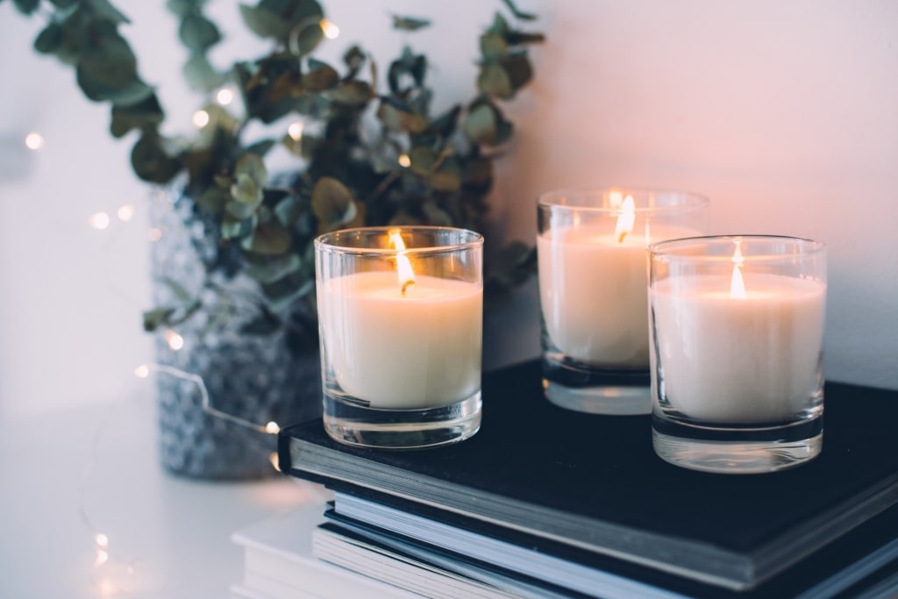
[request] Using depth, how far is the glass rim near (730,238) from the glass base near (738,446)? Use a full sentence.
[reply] The distance of the glass rim near (730,238) from the glass base near (738,446) is about 9.3 centimetres.
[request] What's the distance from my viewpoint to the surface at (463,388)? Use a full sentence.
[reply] The camera is separated from the surface at (463,388) by 65.1 centimetres.
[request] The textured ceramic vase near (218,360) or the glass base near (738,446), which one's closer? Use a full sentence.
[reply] Depth-wise, of the glass base near (738,446) and the textured ceramic vase near (218,360), the nearer is the glass base.
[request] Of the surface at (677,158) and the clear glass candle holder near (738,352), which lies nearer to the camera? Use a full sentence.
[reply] Weighing the surface at (677,158) against the clear glass candle holder near (738,352) for camera distance, the nearer is the clear glass candle holder near (738,352).
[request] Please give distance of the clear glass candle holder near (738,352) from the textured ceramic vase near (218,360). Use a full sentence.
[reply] The real-world distance between the clear glass candle holder near (738,352) and the textured ceramic vase near (218,360) is approximately 36.2 centimetres.
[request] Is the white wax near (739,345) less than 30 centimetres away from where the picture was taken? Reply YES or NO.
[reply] NO
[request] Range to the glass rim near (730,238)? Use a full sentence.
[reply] The picture puts the glass rim near (730,238) at a depth of 63.9 centimetres.
